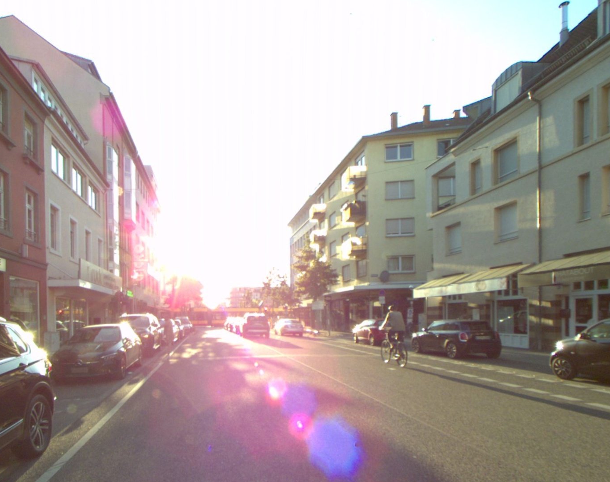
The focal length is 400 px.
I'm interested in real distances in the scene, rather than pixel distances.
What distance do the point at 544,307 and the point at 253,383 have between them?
1349 cm

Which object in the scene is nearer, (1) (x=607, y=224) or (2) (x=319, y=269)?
(1) (x=607, y=224)

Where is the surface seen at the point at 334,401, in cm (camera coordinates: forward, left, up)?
(748, -53, -302)

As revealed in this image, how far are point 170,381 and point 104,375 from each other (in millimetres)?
1714

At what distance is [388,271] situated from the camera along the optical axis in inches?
1391

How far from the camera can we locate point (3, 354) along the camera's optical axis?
3.71m

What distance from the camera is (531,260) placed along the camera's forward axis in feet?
62.0

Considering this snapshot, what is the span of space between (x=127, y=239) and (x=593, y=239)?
93.3ft

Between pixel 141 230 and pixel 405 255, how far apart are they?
2395 cm

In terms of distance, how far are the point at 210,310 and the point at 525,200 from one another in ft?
186

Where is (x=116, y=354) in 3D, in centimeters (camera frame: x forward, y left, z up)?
(935, 482, -281)

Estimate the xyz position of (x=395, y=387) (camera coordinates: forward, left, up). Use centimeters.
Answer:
(924, -198, -332)

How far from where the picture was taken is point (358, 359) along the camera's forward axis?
15.0m

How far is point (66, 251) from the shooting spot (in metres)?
17.2

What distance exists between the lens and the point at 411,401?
7.79 meters

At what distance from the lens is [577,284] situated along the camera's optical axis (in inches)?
590

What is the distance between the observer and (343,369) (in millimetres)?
11889

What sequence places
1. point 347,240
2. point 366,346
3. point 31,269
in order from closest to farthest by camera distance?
point 31,269 < point 366,346 < point 347,240

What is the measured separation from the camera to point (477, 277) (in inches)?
822

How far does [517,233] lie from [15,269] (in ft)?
67.3

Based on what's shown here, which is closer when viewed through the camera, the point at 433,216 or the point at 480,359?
the point at 480,359

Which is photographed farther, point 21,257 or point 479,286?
point 479,286

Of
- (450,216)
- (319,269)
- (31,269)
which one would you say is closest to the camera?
(31,269)
